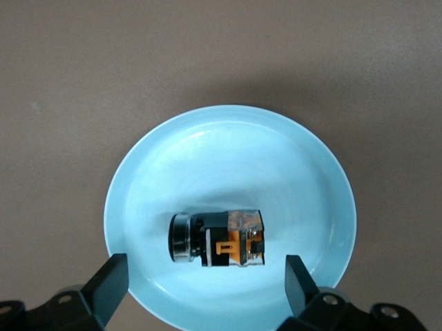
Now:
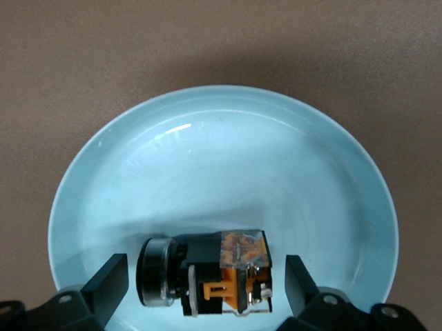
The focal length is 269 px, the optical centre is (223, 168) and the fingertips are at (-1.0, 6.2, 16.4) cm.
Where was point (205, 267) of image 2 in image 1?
[217, 231]
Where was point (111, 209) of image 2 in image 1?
[147, 193]
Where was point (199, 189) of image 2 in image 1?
[212, 179]
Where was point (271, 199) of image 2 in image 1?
[265, 187]
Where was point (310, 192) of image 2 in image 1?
[294, 182]
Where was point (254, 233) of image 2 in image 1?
[252, 211]
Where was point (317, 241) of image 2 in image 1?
[299, 219]
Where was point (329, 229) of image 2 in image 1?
[308, 210]
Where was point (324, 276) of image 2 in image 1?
[306, 245]
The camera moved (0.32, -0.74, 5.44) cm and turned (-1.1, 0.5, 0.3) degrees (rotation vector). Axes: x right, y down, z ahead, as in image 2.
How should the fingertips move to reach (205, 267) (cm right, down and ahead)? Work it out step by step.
Same point in image 1: (217, 231)
Lens distortion: small
Without the rotation = (217, 231) rotated by (1.1, -0.5, -0.3) degrees = (215, 226)
Parallax in y = 226 - 267 = -41 px
Pixels from centre = 226 - 168 = 58 px
Depth = (focal length * move down - pixels from centre * move ahead) / parallax = (269 * (-0.74) - 58 * 5.44) / (-41) = (-199.06 - 315.52) / (-41) = -514.58 / (-41) = 12.6 cm
Right of the camera = (x - centre x) * depth / focal length = (205 - 223) * 12.6 / 269 = -0.8 cm
Down from the camera = (y - centre y) * depth / focal length = (267 - 168) * 12.6 / 269 = 4.6 cm
Offset = (right, down, depth) - fingertips = (-0.8, 4.6, 12.6) - (-1.0, 6.2, 16.4) = (0.2, -1.6, -3.8) cm
Between the fingers? no
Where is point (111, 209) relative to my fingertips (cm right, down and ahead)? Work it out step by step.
Same point in image 1: (147, 193)
Lens distortion: small
Without the rotation = (147, 193) rotated by (1.1, -0.5, -0.3) degrees = (145, 188)
Parallax in x = 145 - 111 = 34 px
Pixels from centre = 145 - 223 = -78 px
Depth = (focal length * move right - pixels from centre * move ahead) / parallax = (269 * 0.32 - (-78) * 5.44) / 34 = (86.08 - (-424.32)) / 34 = 510.4 / 34 = 15.0 cm
Right of the camera = (x - centre x) * depth / focal length = (111 - 223) * 15.0 / 269 = -6.2 cm
Down from the camera = (y - centre y) * depth / focal length = (209 - 168) * 15.0 / 269 = 2.3 cm
Offset = (right, down, depth) - fingertips = (-6.2, 2.3, 15.0) - (-1.0, 6.2, 16.4) = (-5.2, -3.9, -1.4) cm
Between the fingers? no
